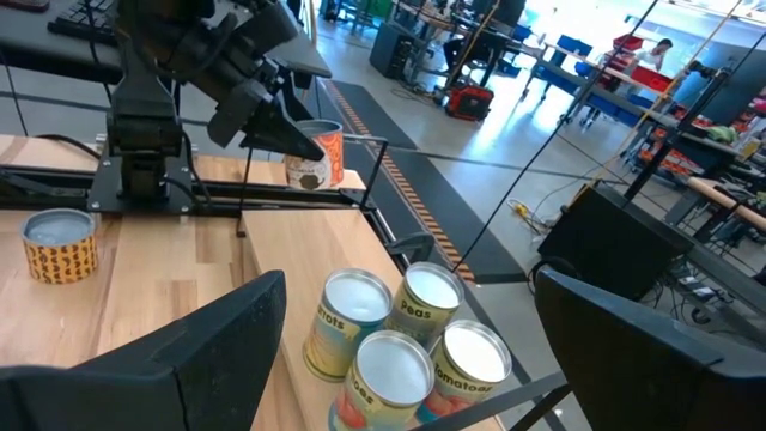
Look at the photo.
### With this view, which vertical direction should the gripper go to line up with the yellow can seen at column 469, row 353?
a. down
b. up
a.

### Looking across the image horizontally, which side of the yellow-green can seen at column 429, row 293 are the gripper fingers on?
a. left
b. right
a.

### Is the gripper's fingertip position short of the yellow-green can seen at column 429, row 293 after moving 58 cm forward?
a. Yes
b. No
b.

